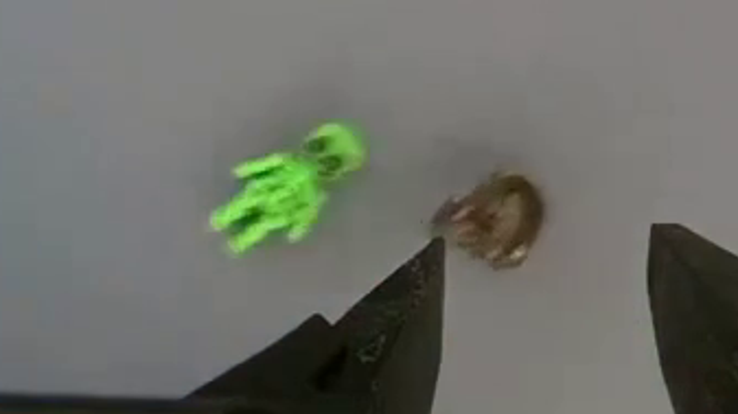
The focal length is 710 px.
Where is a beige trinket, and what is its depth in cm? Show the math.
Position in the image: (493, 215)
Edges: (471, 253), (514, 174)
Size in pixels = √((514 - 471)² + (253 - 174)²) = 90 px
Actual size ≈ 1.9 cm
Distance from the camera = focal length × actual size / size in pixels = 710 × 1.9 / 90 = 15.0 cm
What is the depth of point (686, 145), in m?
0.168
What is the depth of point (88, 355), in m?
0.154
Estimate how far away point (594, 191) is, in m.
0.166
